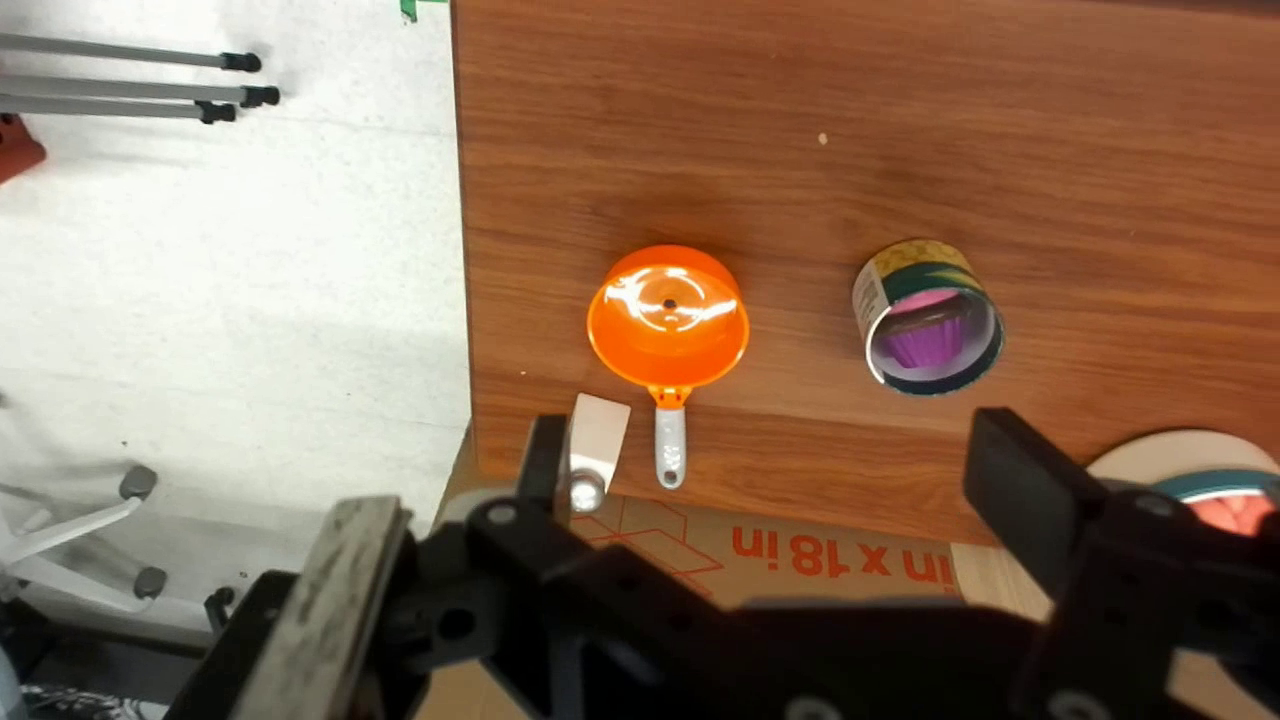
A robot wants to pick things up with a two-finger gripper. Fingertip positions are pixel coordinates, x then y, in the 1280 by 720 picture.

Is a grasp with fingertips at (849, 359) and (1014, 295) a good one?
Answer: Yes

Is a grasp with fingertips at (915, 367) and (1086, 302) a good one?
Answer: No

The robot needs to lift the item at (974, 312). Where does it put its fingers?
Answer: [[841, 337], [1003, 275]]

